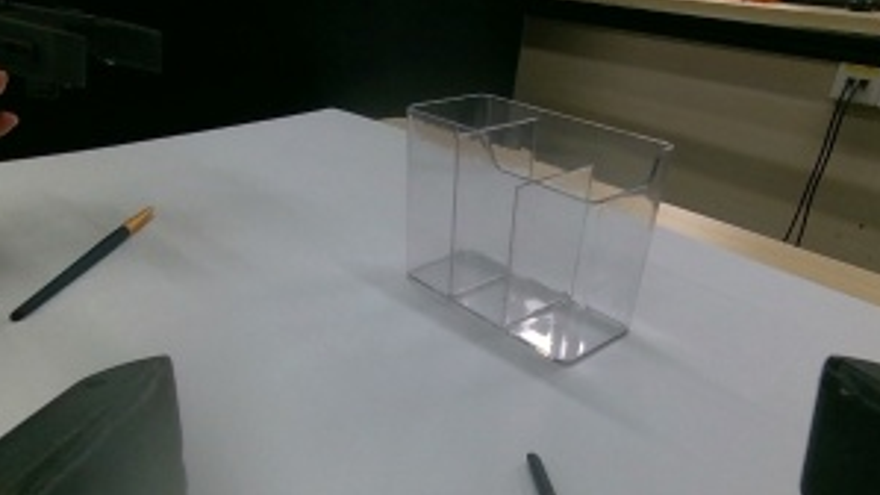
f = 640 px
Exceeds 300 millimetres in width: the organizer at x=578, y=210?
No.

